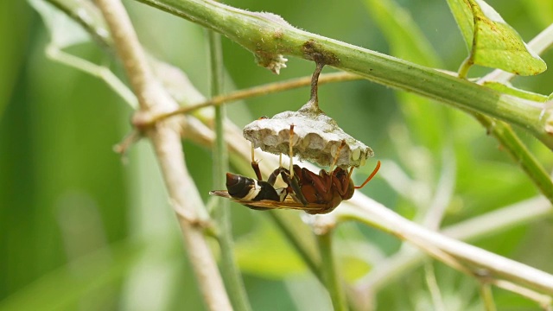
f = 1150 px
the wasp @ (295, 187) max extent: 2.0 cm.
